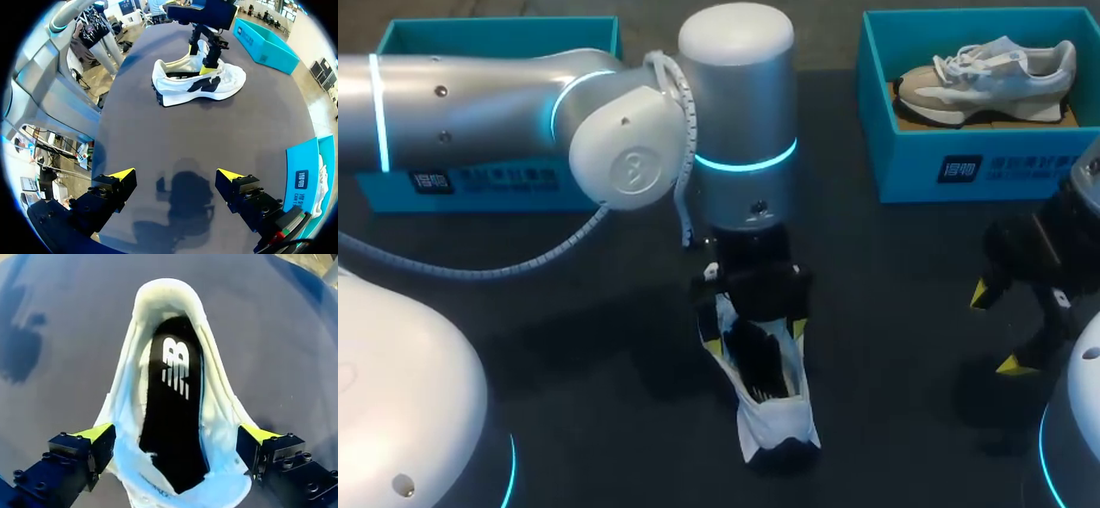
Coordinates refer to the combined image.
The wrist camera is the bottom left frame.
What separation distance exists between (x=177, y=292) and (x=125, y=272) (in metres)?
0.20

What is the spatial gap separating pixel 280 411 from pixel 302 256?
2055mm

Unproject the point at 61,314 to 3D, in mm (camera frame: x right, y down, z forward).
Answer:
(-185, -105, 233)

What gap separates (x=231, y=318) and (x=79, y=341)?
8.78 inches

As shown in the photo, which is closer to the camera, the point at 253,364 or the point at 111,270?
the point at 253,364

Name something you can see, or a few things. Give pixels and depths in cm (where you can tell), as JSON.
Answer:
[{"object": "shoe", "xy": [163, 298], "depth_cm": 10.0}, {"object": "black insole", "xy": [172, 399]}]

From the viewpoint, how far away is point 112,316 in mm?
225

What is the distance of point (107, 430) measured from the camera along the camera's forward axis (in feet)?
0.32

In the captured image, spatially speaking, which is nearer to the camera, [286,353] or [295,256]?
[286,353]

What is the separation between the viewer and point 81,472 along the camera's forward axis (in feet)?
0.20

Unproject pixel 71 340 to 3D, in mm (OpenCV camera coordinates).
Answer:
(-151, -57, 226)

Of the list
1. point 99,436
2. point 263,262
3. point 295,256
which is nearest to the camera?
point 99,436

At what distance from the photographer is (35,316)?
23.8 centimetres

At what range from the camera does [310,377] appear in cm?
19.7

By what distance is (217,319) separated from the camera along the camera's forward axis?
0.707 ft

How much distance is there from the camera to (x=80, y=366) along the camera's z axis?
0.722 feet

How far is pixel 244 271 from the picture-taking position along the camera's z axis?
0.729ft

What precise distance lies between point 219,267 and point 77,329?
249mm
